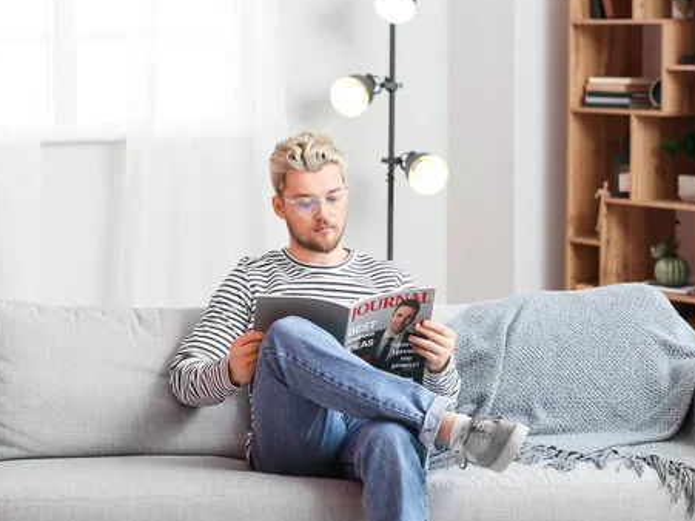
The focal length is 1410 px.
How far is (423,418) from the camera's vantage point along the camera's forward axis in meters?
2.70

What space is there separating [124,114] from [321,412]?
8.84 feet

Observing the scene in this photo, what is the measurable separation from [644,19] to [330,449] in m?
2.64

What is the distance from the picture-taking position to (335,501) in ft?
8.86

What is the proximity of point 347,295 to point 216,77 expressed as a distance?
2.44 m

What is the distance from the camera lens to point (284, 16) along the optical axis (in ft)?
17.6

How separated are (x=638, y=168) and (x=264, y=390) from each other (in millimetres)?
2559

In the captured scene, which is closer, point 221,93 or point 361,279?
point 361,279

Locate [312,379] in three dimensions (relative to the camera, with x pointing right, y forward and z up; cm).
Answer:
(-7, 267, -23)

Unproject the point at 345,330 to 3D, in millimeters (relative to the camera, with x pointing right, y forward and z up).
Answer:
(-3, 2707, -134)

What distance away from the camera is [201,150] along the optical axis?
17.3 ft

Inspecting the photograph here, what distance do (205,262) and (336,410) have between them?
106 inches

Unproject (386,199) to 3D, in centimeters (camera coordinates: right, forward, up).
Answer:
(15, 560, 24)

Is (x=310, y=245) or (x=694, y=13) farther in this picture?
(x=694, y=13)

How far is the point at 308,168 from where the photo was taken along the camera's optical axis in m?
2.98

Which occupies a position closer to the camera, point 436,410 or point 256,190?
point 436,410

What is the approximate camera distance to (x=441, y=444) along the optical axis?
2785mm

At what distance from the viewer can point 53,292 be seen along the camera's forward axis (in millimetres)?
5180

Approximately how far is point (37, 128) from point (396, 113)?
1.42 m

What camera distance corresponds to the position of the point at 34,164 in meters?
5.03

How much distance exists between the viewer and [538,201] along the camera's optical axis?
538 centimetres
